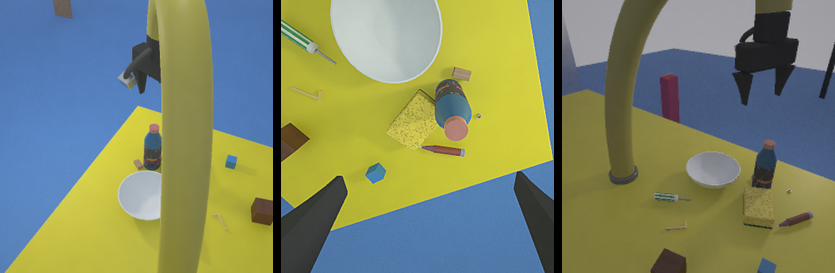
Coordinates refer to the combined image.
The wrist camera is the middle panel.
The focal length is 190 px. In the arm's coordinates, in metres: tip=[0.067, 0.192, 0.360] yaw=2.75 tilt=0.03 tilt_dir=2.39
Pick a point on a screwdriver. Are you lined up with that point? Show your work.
Screwdriver: at (297, 37)
Where the gripper would land: (434, 80)
Offset right in the image ≈ -0.226 m
Offset up in the image ≈ 0.081 m
Image right, in the arm's axes = (cos(yaw), sin(yaw)) = (cos(2.75), sin(2.75)) = (-0.924, 0.382)
Image up, in the arm's axes = (-sin(yaw), cos(yaw)) = (-0.382, -0.924)
Move = offset right × image right + offset up × image up = -0.226 × (-0.924, 0.382) + 0.081 × (-0.382, -0.924) = (0.178, -0.161) m
New position = tip + move = (0.067, 0.192) + (0.178, -0.161) = (0.245, 0.031) m
Distance to move = √(0.178² + (-0.161)²) = 0.240 m
Lined up (within 0.02 m)? 0.240 ≥ 0.02, so no
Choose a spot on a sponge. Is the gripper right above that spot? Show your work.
Sponge: at (414, 121)
Where the gripper would land: (434, 80)
Offset right in the image ≈ -0.043 m
Offset up in the image ≈ -0.074 m
Image right, in the arm's axes = (cos(yaw), sin(yaw)) = (cos(2.75), sin(2.75)) = (-0.924, 0.382)
Image up, in the arm's axes = (-sin(yaw), cos(yaw)) = (-0.382, -0.924)
Move = offset right × image right + offset up × image up = -0.043 × (-0.924, 0.382) + (-0.074) × (-0.382, -0.924) = (0.068, 0.052) m
New position = tip + move = (0.067, 0.192) + (0.068, 0.052) = (0.135, 0.244) m
Distance to move = √(0.068² + 0.052²) = 0.086 m
Lined up (within 0.02 m)? 0.086 ≥ 0.02, so no
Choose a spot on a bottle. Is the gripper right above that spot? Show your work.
Bottle: at (452, 109)
Where the gripper would land: (434, 80)
Offset right in the image ≈ 0.025 m
Offset up in the image ≈ -0.009 m
Image right, in the arm's axes = (cos(yaw), sin(yaw)) = (cos(2.75), sin(2.75)) = (-0.924, 0.382)
Image up, in the arm's axes = (-sin(yaw), cos(yaw)) = (-0.382, -0.924)
Move = offset right × image right + offset up × image up = 0.025 × (-0.924, 0.382) + (-0.009) × (-0.382, -0.924) = (-0.020, 0.018) m
New position = tip + move = (0.067, 0.192) + (-0.020, 0.018) = (0.047, 0.210) m
Distance to move = √((-0.020)² + 0.018²) = 0.027 m
Lined up (within 0.02 m)? 0.027 ≥ 0.02, so no
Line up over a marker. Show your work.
Marker: at (444, 150)
Where the gripper would land: (434, 80)
Offset right in the image ≈ 0.016 m
Offset up in the image ≈ -0.157 m
Image right, in the arm's axes = (cos(yaw), sin(yaw)) = (cos(2.75), sin(2.75)) = (-0.924, 0.382)
Image up, in the arm's axes = (-sin(yaw), cos(yaw)) = (-0.382, -0.924)
Move = offset right × image right + offset up × image up = 0.016 × (-0.924, 0.382) + (-0.157) × (-0.382, -0.924) = (0.045, 0.151) m
New position = tip + move = (0.067, 0.192) + (0.045, 0.151) = (0.112, 0.343) m
Distance to move = √(0.045² + 0.151²) = 0.158 m
Lined up already (within 0.02 m)? 0.158 ≥ 0.02, so no
